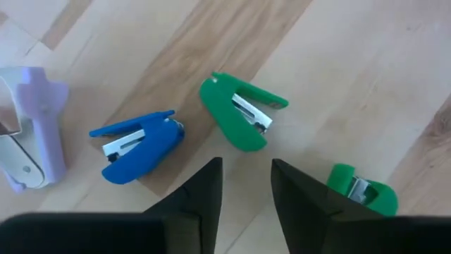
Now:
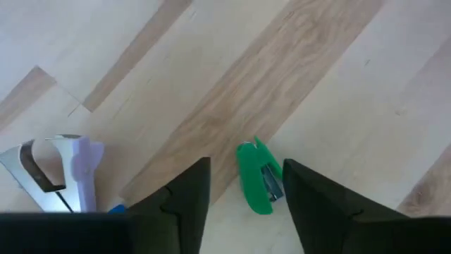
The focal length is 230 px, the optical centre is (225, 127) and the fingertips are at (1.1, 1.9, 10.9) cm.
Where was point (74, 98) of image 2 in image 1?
[30, 35]
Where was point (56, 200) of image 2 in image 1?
[10, 145]
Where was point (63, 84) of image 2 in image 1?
[17, 19]
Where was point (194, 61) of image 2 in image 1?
out of view
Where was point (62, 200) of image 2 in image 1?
[17, 145]
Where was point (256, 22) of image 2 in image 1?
out of view
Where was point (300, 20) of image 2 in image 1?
out of view
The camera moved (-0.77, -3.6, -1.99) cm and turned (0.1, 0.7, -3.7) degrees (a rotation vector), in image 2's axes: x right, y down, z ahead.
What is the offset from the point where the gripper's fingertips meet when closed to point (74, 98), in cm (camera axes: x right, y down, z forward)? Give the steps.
Match in image 1: (30, 35)
Lens distortion: small
Corrected for the turn = (30, 35) rotated by (-0.1, -0.7, 3.7) degrees = (32, 22)
Disparity in y = 22 − 98 = -76 px
Pixels from centre = 22 − 127 = -105 px
Depth = (focal length × move down − pixels from centre × move ahead) / disparity = (230 × (-3.6) − (-105) × (-1.99)) / (-76) = (-828 − 208.95) / (-76) = -1036.95 / (-76) = 13.6 cm
Right of the camera = (x − centre x) × depth / focal length = (74 − 225) × 13.6 / 230 = -8.9 cm
Down from the camera = (y − centre y) × depth / focal length = (98 − 127) × 13.6 / 230 = -1.7 cm
From the fingertips = (right, down, depth) − fingertips = (-8.9, -1.7, 13.6) − (1.1, 1.9, 10.9) = (-10.0, -3.6, 2.7) cm
Between the fingers? no
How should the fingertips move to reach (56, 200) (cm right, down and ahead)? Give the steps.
Match in image 1: (10, 145)
Lens distortion: small
Corrected for the turn = (10, 145) rotated by (-0.1, -0.7, 3.7) degrees = (4, 131)
Disparity in y = 131 − 200 = -69 px
Pixels from centre = 131 − 127 = 4 px
Depth = (focal length × move down − pixels from centre × move ahead) / disparity = (230 × (-3.6) − 4 × (-1.99)) / (-69) = (-828 − (-7.96)) / (-69) = -820.04 / (-69) = 11.9 cm
Right of the camera ≈ -8.9 cm
Down from the camera ≈ 3.8 cm
From the fingertips = (right, down, depth) − fingertips = (-8.9, 3.8, 11.9) − (1.1, 1.9, 10.9) = (-10.0, 1.9, 1.0) cm
Between the fingers? no
